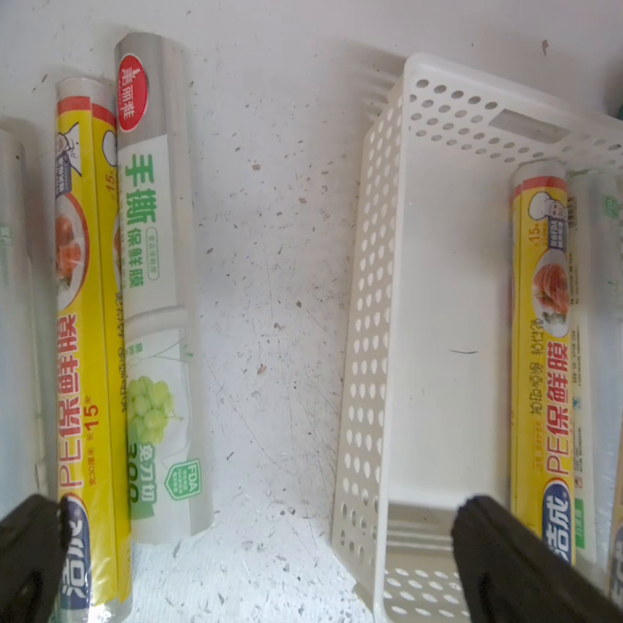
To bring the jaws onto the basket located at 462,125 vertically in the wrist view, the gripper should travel 1.7 in up.
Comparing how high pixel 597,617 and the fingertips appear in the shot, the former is lower.
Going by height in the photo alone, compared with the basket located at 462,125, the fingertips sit lower.
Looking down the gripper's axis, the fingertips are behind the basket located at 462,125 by 11.4 in.
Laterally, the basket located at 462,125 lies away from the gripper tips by 6.4 in to the right.
